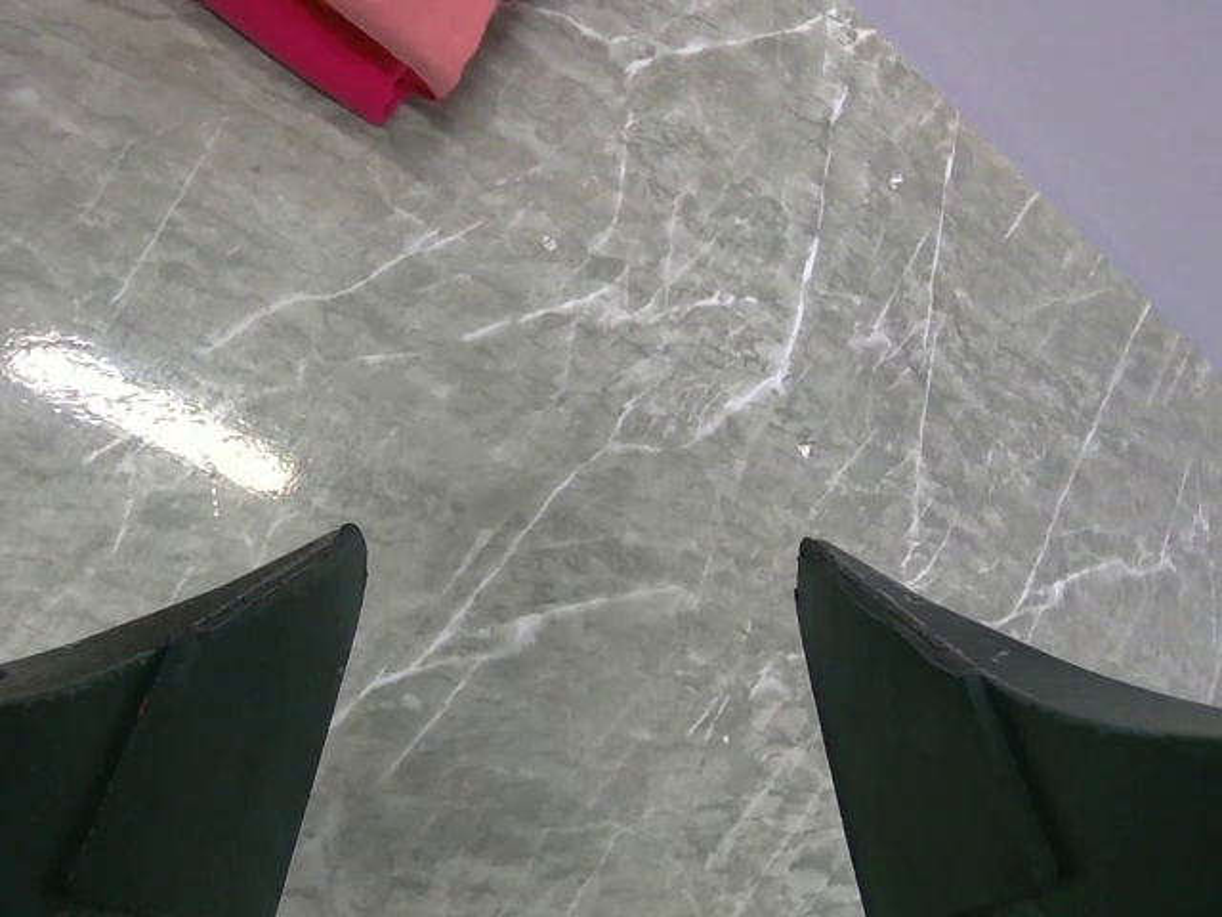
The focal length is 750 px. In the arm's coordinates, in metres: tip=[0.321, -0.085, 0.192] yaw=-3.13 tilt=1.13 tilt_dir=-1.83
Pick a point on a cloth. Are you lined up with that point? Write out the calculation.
Cloth: pixel (308, 37)
Where the gripper would land if it went straight down: (380, 572)
Offset right in the picture ≈ -0.048 m
Offset up in the picture ≈ 0.205 m
Picture right, in the arm's axes = (cos(yaw), sin(yaw)) = (cos(-3.13), sin(-3.13)) = (-1.000, -0.012)
Picture up, in the arm's axes = (-sin(yaw), cos(yaw)) = (0.012, -1.000)
Move = offset right · picture right + offset up · picture up = -0.048 · (-1.000, -0.012) + 0.205 · (0.012, -1.000) = (0.050, -0.204) m
New position = tip + move = (0.321, -0.085) + (0.050, -0.204) = (0.371, -0.289) m
Length of the move = √(0.050² + (-0.204)²) = 0.210 m
Lined up (within 0.02 m)? 0.210 ≥ 0.02, so no
